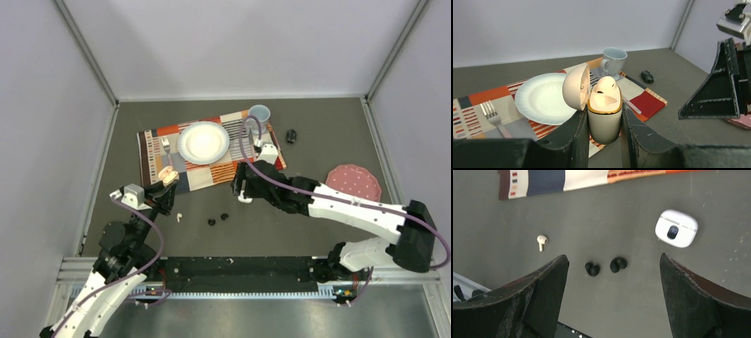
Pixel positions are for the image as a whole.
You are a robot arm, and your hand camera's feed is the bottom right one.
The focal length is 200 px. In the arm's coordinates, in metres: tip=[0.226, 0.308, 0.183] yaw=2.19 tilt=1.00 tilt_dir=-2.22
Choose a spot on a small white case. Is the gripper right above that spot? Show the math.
Small white case: at (676, 228)
Going straight down, the gripper lands at: (662, 252)
Error right in the image ≈ 0.024 m
Error up in the image ≈ 0.032 m
Image right, in the arm's axes = (cos(yaw), sin(yaw)) = (cos(2.19), sin(2.19)) = (-0.580, 0.814)
Image up, in the arm's axes = (-sin(yaw), cos(yaw)) = (-0.814, -0.580)
Move = error right × image right + error up × image up = 0.024 × (-0.580, 0.814) + 0.032 × (-0.814, -0.580) = (-0.040, 0.001) m
New position = tip + move = (0.226, 0.308) + (-0.040, 0.001) = (0.186, 0.309) m
Distance to move = √((-0.040)² + 0.001²) = 0.040 m
Lined up (within 0.02 m)? 0.040 ≥ 0.02, so no
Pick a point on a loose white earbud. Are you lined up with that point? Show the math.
Loose white earbud: at (541, 241)
Going straight down, the gripper lands at: (662, 252)
Error right in the image ≈ -0.224 m
Error up in the image ≈ 0.015 m
Image right, in the arm's axes = (cos(yaw), sin(yaw)) = (cos(2.19), sin(2.19)) = (-0.580, 0.814)
Image up, in the arm's axes = (-sin(yaw), cos(yaw)) = (-0.814, -0.580)
Move = error right × image right + error up × image up = -0.224 × (-0.580, 0.814) + 0.015 × (-0.814, -0.580) = (0.118, -0.191) m
New position = tip + move = (0.226, 0.308) + (0.118, -0.191) = (0.344, 0.117) m
Distance to move = √(0.118² + (-0.191)²) = 0.225 m
Lined up (within 0.02 m)? 0.225 ≥ 0.02, so no
